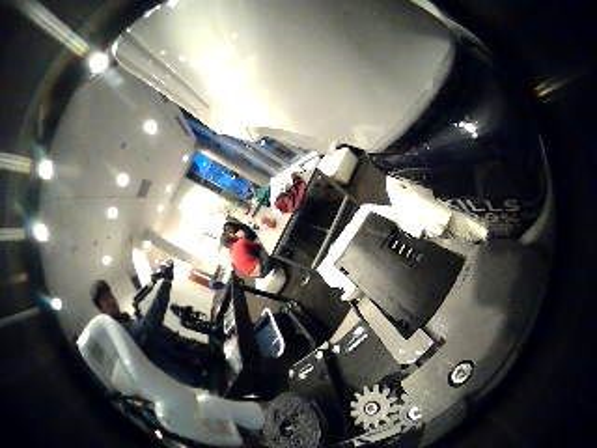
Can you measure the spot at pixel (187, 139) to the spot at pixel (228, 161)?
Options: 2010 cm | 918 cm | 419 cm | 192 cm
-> 192 cm
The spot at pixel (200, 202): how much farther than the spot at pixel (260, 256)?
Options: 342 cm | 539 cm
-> 342 cm
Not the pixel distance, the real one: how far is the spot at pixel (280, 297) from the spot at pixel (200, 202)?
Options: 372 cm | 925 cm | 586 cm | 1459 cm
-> 586 cm
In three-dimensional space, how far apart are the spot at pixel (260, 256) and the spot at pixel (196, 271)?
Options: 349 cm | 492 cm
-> 492 cm
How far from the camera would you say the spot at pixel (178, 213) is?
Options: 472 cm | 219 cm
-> 472 cm
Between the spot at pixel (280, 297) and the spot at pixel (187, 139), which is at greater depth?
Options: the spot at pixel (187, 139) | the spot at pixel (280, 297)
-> the spot at pixel (187, 139)
